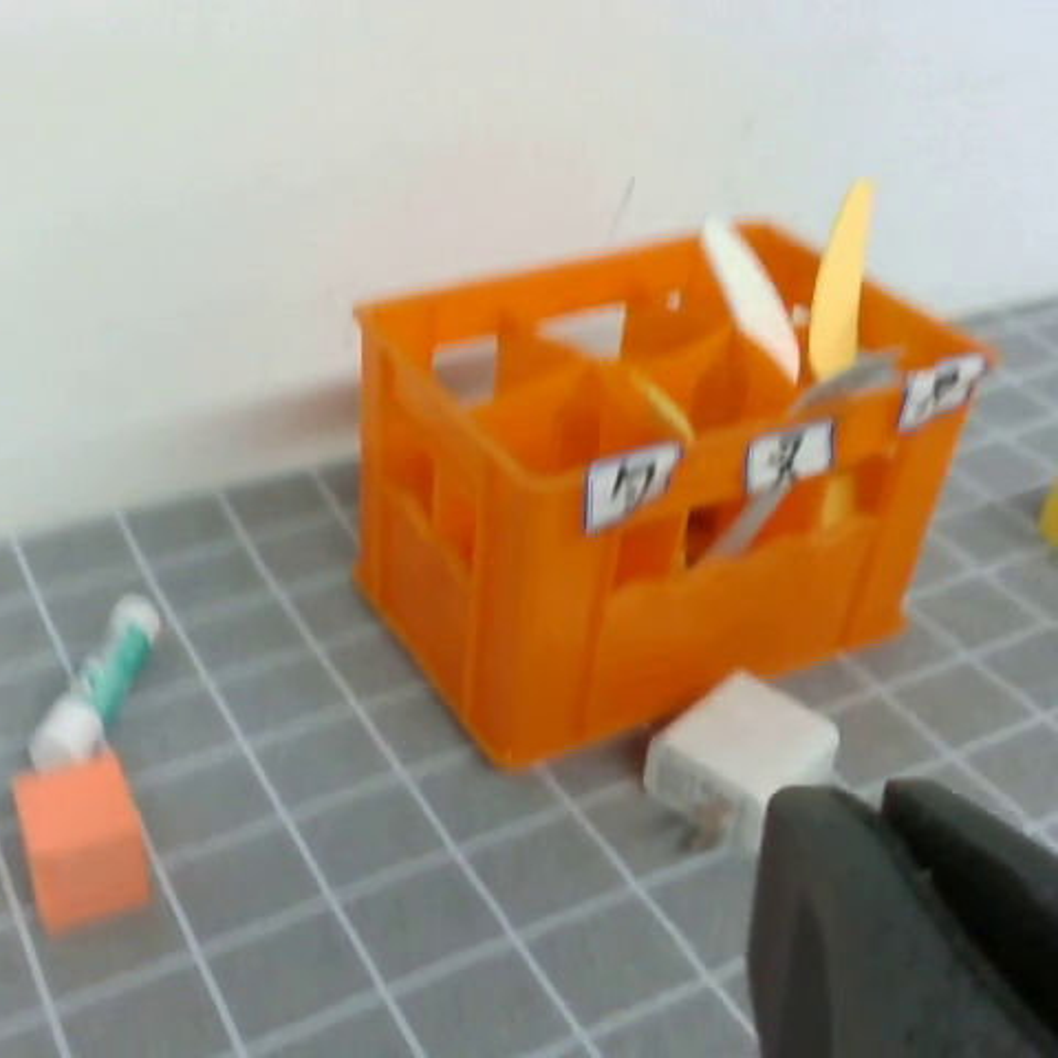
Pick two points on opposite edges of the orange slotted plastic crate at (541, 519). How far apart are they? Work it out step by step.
Real span ≈ 22.5 cm
Edge pixels: (361, 552), (961, 426)
Span in pixels = √((961 − 361)² + (552 − 426)²) = 613 px
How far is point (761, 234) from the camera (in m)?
0.58
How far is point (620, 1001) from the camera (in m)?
0.41
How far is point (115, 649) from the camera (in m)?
0.51
